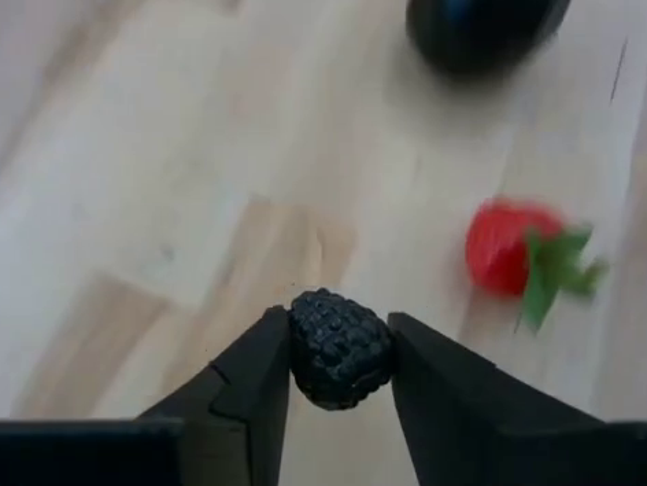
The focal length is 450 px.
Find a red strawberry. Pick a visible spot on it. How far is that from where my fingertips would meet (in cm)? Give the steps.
Where the fingertips would meet: pixel (339, 329), depth ≈ 11.0 cm
Red strawberry: pixel (524, 249), depth ≈ 13.4 cm
Ahead = object depth - fingertip depth = 13.4 - 11.0 = 2.4 cm
Right of the fingertips ≈ 5.8 cm
Down from the fingertips ≈ -2.0 cm
Straight-line distance = √(ahead² + right² + down²) = √(2.4² + 5.8² + (-2.0)²) = 6.6 cm
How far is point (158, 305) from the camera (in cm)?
15.6
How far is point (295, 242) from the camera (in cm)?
16.3
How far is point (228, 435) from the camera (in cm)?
4.9
